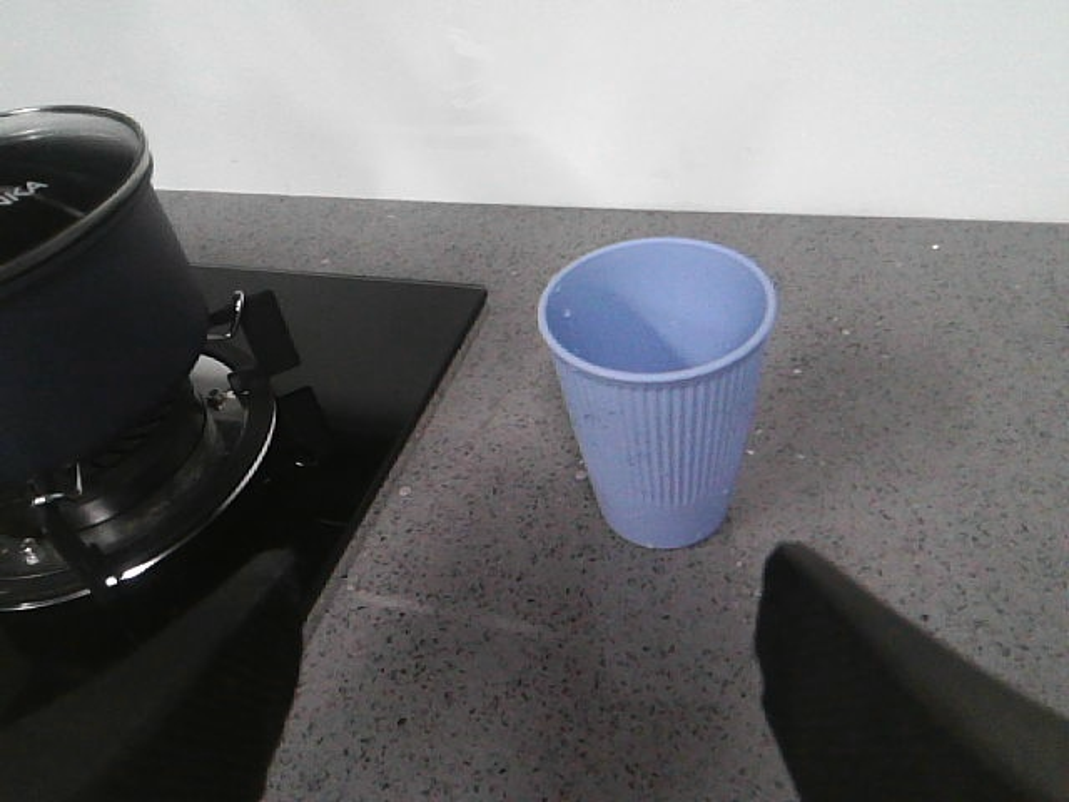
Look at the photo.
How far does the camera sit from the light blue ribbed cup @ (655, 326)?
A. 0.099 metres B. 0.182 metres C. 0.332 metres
C
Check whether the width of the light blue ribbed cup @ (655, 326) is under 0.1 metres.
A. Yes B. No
A
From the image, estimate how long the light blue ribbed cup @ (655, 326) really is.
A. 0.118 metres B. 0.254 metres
A
